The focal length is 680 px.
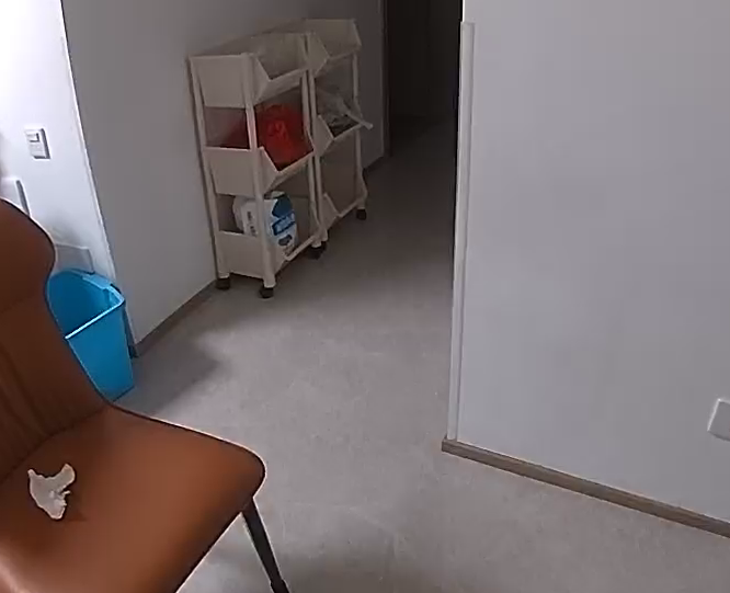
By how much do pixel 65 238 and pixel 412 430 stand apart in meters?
1.23

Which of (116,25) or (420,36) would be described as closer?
(116,25)

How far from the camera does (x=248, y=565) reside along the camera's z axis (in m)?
1.38

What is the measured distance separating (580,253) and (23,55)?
1.56 m

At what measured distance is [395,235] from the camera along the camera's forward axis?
2.67 m

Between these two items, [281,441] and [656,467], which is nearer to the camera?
[656,467]

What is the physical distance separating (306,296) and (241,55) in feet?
2.78

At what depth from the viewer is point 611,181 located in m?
1.12

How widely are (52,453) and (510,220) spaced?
0.93m

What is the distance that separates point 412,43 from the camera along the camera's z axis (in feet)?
11.08

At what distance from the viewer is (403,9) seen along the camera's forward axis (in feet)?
10.79

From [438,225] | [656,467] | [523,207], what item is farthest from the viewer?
[438,225]

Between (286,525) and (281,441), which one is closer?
(286,525)

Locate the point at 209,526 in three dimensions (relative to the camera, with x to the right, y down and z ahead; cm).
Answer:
(-23.3, 33.0, 93.3)

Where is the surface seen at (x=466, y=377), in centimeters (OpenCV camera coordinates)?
(22.8, 18.1, 150.5)

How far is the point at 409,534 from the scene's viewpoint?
1428 mm

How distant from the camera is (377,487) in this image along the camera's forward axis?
61.37 inches

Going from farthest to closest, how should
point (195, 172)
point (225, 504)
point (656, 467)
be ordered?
point (195, 172) > point (656, 467) > point (225, 504)

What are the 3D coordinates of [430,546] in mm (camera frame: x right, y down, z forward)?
(140, 542, 1397)

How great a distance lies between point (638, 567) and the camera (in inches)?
50.92

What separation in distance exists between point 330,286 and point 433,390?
2.182 feet

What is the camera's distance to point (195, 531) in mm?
916

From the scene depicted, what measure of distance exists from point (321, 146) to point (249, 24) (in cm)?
51.5
